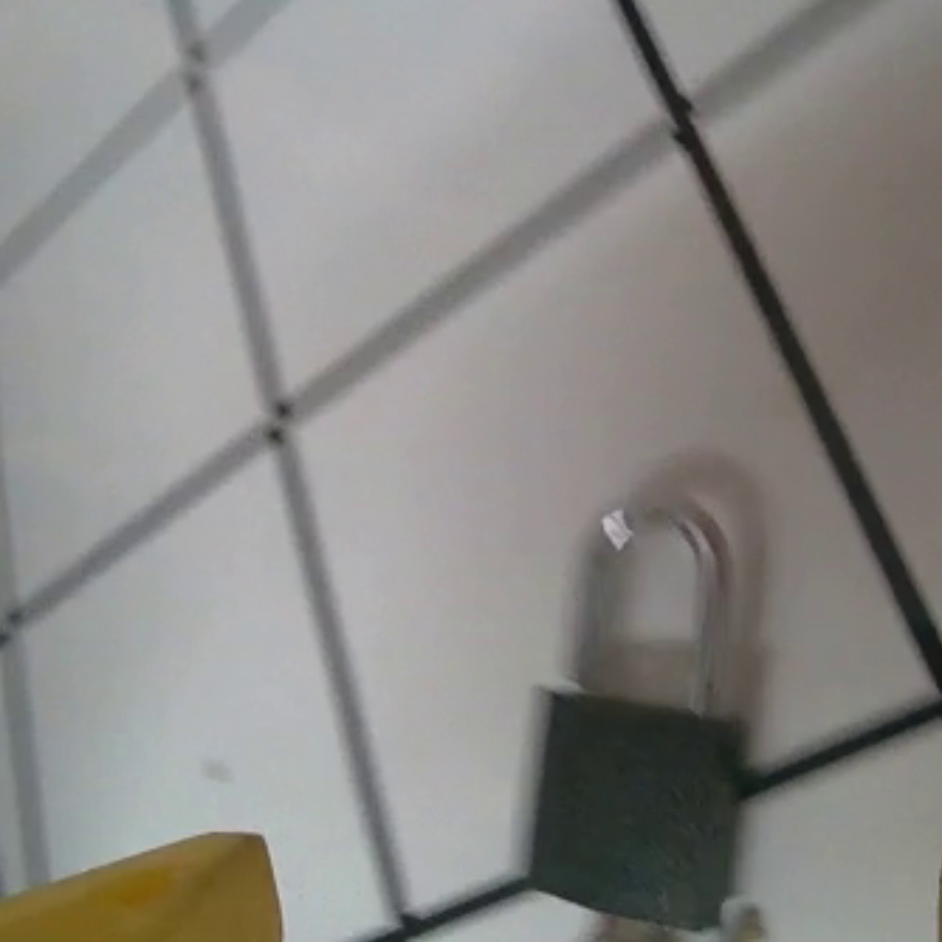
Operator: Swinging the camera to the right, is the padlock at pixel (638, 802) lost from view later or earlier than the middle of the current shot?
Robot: later
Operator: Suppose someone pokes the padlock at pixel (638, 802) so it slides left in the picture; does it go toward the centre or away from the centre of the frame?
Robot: toward the centre
